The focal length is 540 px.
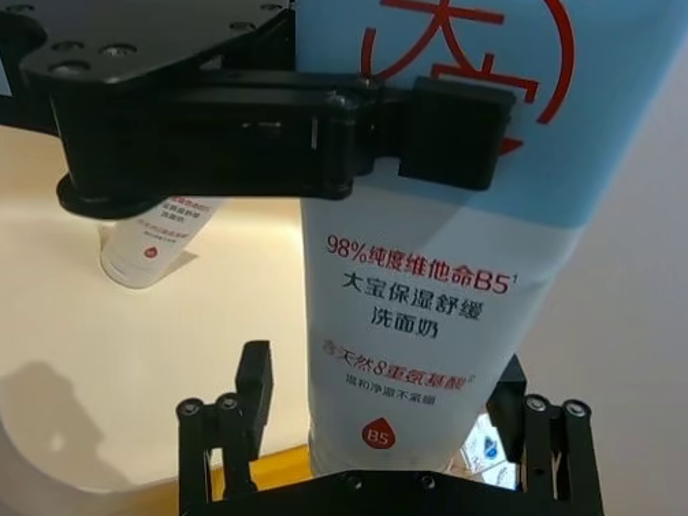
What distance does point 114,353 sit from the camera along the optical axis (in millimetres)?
370

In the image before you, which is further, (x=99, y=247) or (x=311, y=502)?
(x=99, y=247)

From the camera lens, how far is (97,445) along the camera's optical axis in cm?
32.7

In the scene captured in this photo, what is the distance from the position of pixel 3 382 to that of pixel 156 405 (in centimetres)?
9.3

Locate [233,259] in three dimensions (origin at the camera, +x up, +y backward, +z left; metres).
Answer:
(-0.001, -0.490, 0.101)

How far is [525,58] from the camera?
8.8 cm

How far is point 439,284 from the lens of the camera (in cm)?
11.7

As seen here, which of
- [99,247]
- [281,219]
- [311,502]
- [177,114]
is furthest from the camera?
[281,219]

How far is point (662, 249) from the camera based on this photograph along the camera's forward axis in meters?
0.361

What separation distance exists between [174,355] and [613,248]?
328 millimetres

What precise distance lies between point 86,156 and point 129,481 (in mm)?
302

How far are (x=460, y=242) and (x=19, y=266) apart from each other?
0.355 meters

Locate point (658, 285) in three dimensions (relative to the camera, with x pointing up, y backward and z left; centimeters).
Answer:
(-1.9, -36.2, -21.4)

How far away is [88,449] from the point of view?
32.3cm

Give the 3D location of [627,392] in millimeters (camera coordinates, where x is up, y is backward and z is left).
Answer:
(-94, -375, -199)

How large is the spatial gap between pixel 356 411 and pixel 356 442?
11mm

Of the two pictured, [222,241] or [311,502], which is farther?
[222,241]

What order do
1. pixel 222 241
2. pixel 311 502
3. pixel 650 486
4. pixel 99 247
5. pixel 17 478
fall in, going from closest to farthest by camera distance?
pixel 311 502 → pixel 17 478 → pixel 650 486 → pixel 99 247 → pixel 222 241

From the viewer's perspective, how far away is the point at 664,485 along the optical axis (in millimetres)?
358

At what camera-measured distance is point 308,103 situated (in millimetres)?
91

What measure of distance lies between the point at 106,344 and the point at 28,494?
12.5cm

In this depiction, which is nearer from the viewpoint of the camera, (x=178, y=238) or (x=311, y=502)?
(x=311, y=502)

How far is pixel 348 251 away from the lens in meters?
0.117
